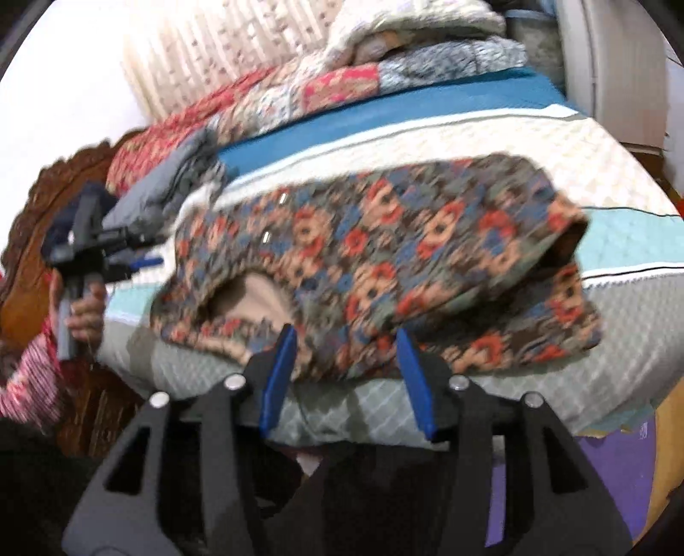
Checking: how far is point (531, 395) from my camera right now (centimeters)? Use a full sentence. The camera depth at point (531, 395) is 6.3 centimetres.
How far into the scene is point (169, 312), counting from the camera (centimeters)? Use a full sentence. Along the camera's viewing axis, point (169, 312) is 30.3 centimetres out.
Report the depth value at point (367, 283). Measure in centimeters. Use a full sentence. The z-distance from the camera to point (367, 283) is 21.6 centimetres.
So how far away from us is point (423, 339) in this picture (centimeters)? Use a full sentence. The z-distance from the camera to point (423, 339) is 18.0 centimetres.
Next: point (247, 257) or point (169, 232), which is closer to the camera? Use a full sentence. In the depth comparison of point (247, 257) and point (169, 232), the closer one is point (247, 257).
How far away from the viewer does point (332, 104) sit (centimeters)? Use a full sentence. Point (332, 104) sits 65.0 centimetres from the camera.
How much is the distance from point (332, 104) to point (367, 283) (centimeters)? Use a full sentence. From point (332, 104) to point (367, 283) it is 66.7 centimetres.
